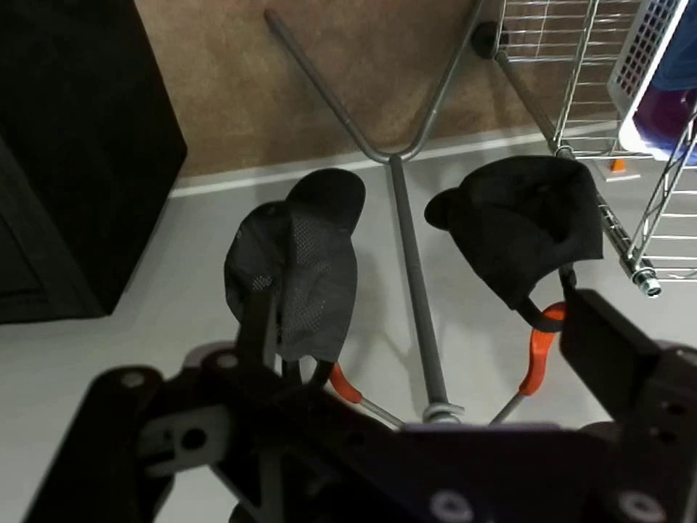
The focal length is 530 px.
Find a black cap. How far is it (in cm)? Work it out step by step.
Pixel: (523, 219)
Edges: (465, 258), (593, 180)
Size in the image = sqrt((593 - 465)^2 + (258 - 180)^2) = 150 px
Actual size ≈ 16.2 cm
Depth = focal length * actual size / size in the image = 530 * 16.2 / 150 = 57.2 cm
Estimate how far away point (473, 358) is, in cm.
99.0
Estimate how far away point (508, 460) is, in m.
0.089
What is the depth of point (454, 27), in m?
1.409
